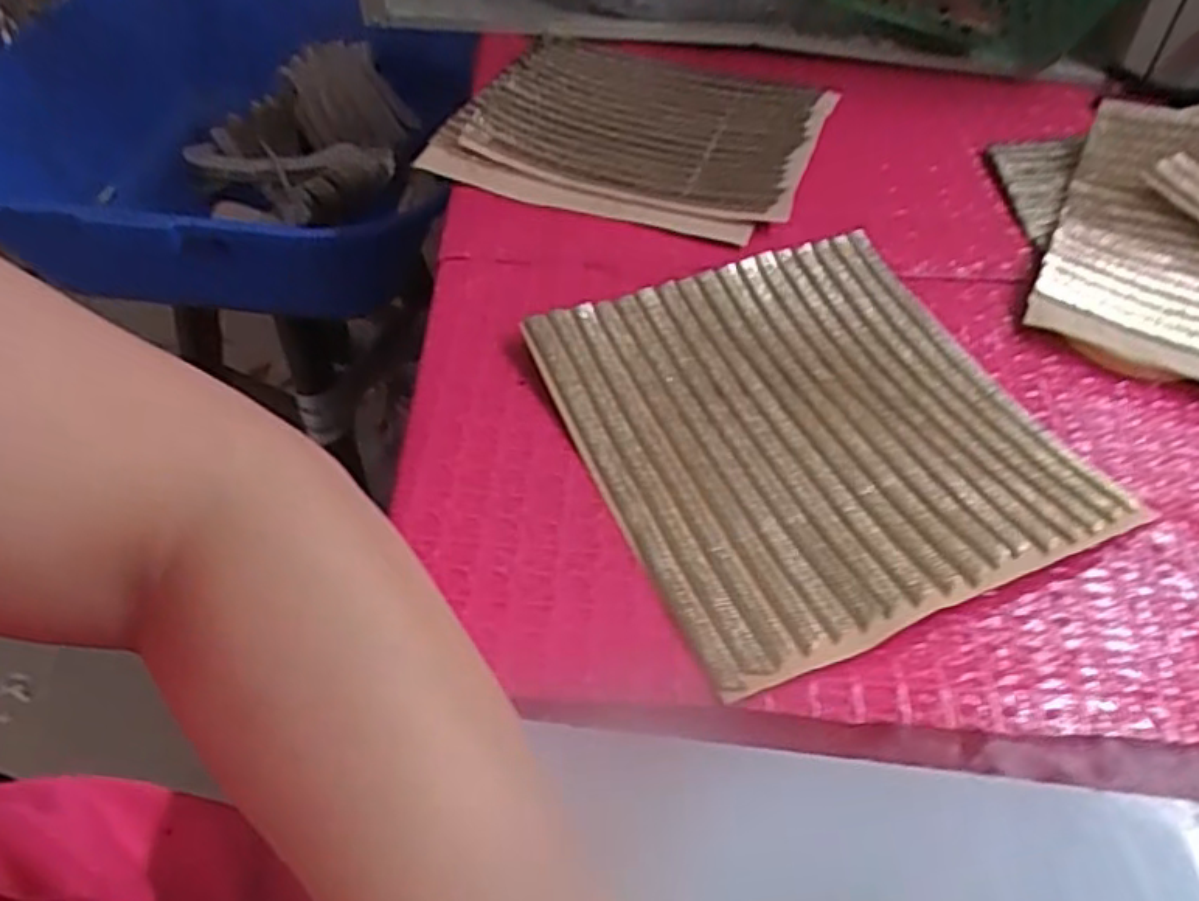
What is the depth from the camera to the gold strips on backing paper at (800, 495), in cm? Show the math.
Edges: (721, 698), (1145, 507)
Actual size across the view ≈ 21.2 cm
Size in pixels = √((1145 − 721)² + (698 − 507)²) = 465 px
Focal length ≈ 900 px
Depth = focal length × actual size ÷ size in pixels = 900 × 21.2 ÷ 465 = 41.0 cm
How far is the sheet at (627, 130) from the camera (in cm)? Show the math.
Edges: (459, 108), (802, 178)
Actual size across the view ≈ 22.2 cm
Size in pixels = √((802 − 459)² + (178 − 108)²) = 350 px
Depth = focal length × actual size ÷ size in pixels = 900 × 22.2 ÷ 350 = 57.1 cm
